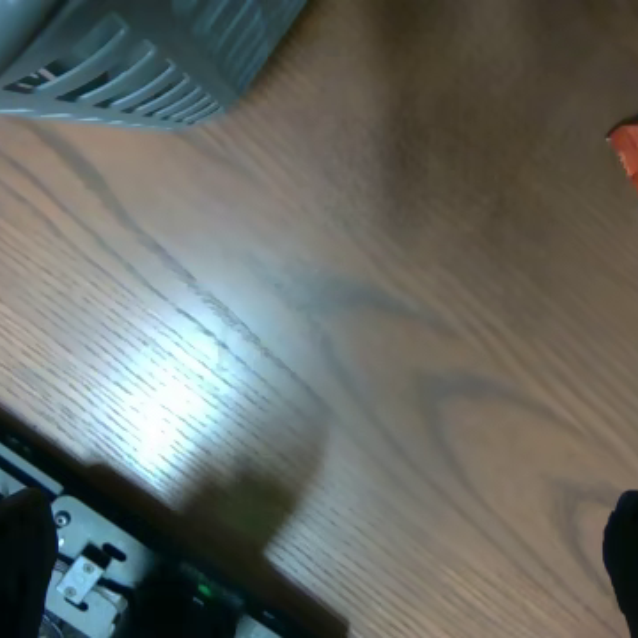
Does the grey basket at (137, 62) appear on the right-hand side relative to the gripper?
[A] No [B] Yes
A

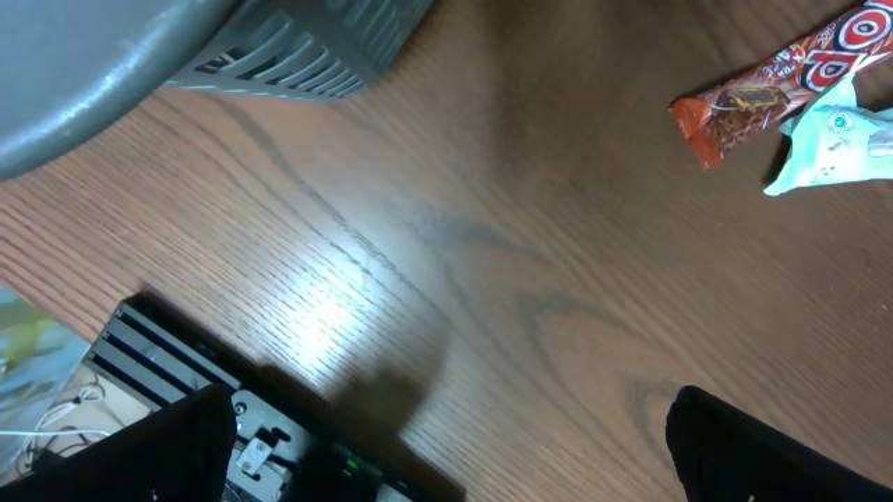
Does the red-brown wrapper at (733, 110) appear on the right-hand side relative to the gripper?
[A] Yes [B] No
A

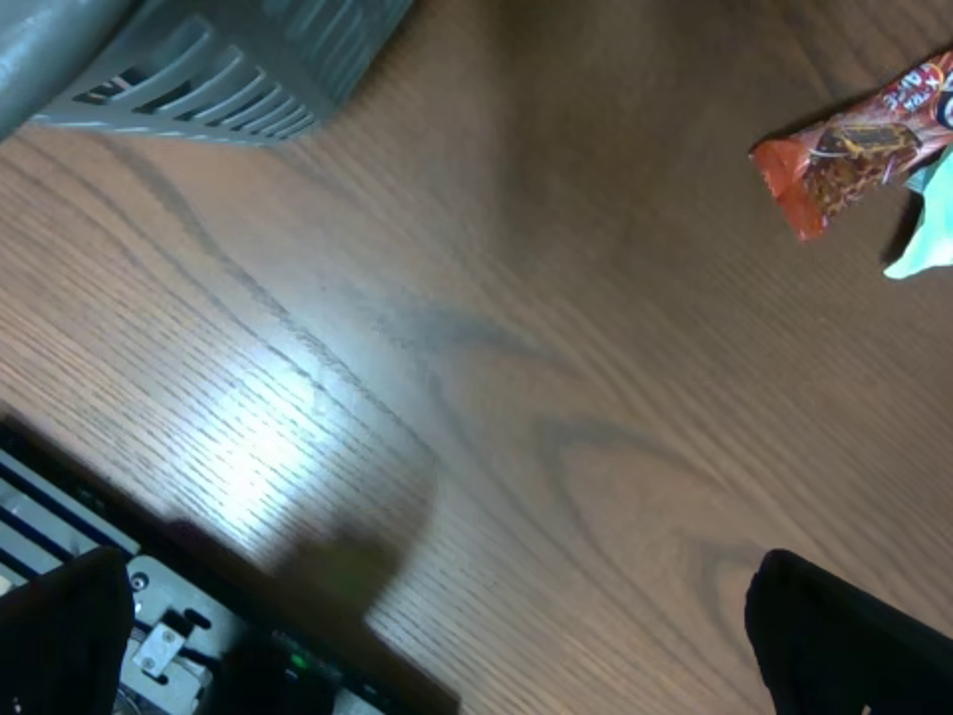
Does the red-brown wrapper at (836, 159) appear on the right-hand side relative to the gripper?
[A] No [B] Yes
B

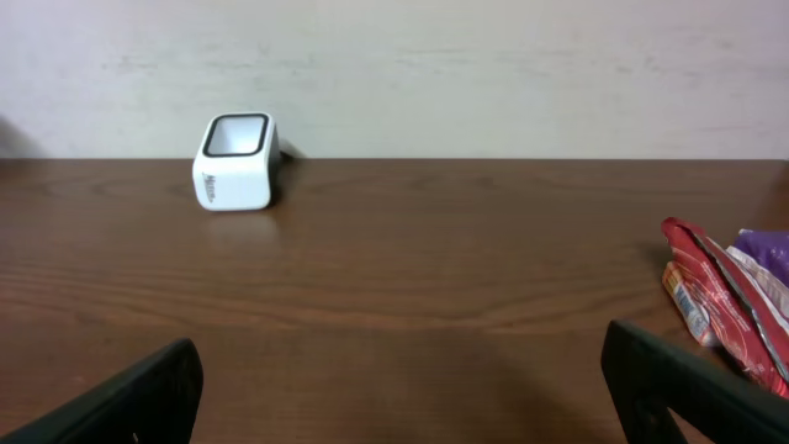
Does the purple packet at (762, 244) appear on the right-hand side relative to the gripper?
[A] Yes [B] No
A

